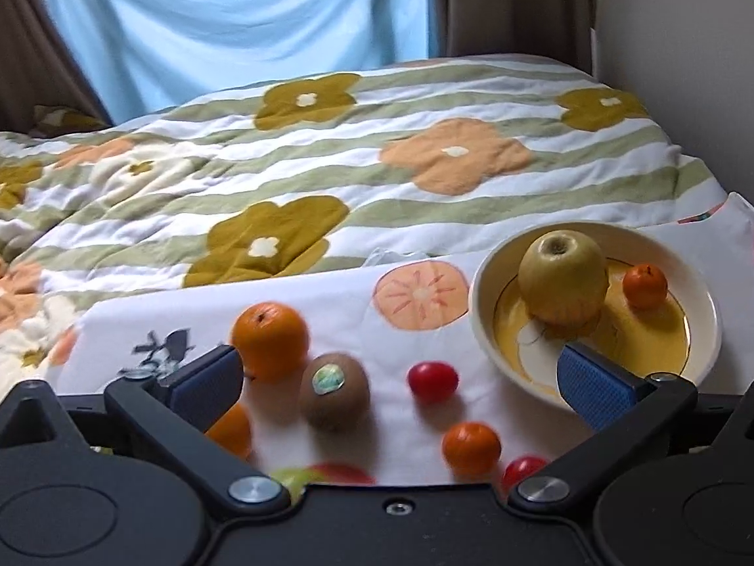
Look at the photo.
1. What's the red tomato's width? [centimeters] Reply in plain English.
The red tomato is approximately 3.4 cm in width.
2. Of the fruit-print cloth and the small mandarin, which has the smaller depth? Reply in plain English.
Weighing the fruit-print cloth against the small mandarin for camera distance, the nearer is the small mandarin.
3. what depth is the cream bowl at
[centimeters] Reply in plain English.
The distance between the camera and the cream bowl comes out to 33.2 cm.
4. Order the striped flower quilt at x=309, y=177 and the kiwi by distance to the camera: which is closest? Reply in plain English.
Between the kiwi and the striped flower quilt, the nearer to the camera turns out to be the kiwi.
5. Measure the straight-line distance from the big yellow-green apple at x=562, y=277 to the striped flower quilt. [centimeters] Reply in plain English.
Going straight from the big yellow-green apple to the striped flower quilt covers 67.4 cm.
